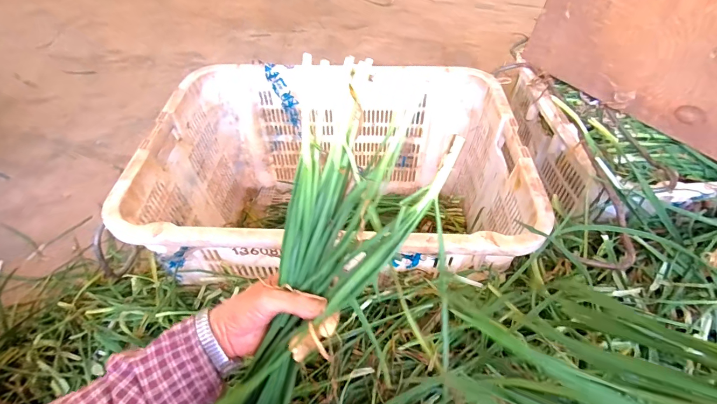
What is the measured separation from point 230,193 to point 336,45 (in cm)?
93.5

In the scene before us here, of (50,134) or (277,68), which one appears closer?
(277,68)

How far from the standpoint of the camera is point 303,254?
341mm

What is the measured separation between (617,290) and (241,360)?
52.4cm

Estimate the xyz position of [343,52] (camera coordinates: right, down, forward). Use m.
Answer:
(-0.063, -0.642, 1.541)

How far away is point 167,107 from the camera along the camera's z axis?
698 mm

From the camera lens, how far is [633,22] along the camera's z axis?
2.028ft

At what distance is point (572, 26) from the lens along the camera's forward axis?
69.0cm

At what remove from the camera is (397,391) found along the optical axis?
45.9 cm

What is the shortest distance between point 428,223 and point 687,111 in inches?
19.32

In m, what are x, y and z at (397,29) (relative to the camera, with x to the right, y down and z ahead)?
(0.181, -0.795, 1.654)

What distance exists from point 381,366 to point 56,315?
66.5 cm

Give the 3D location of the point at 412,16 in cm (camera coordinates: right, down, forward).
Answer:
(25.7, -88.5, 171.2)

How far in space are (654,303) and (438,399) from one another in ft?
1.148

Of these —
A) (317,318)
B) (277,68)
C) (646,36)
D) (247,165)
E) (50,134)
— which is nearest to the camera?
(317,318)

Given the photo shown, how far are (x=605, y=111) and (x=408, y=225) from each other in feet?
1.908

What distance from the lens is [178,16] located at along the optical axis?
174.6 cm

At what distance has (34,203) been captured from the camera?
3.361ft

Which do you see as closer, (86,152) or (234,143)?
(234,143)

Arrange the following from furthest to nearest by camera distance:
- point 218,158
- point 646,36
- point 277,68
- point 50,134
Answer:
point 50,134, point 218,158, point 277,68, point 646,36

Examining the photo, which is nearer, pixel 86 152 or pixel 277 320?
pixel 277 320

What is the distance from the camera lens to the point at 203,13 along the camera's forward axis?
1.703 m

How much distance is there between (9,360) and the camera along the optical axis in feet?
2.260
